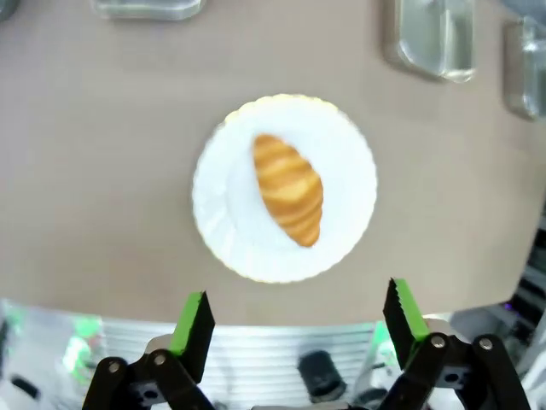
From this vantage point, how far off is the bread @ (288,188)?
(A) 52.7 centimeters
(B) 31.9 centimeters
B
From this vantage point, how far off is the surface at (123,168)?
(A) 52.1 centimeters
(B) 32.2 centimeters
B
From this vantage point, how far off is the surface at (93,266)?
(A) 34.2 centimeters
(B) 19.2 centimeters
A
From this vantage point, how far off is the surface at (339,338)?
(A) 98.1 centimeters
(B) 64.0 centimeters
B
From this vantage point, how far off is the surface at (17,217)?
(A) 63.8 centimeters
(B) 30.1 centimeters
B
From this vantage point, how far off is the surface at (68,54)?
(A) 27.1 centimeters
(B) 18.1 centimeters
A
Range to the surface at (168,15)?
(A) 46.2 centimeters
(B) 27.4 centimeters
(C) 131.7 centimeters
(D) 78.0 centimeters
B
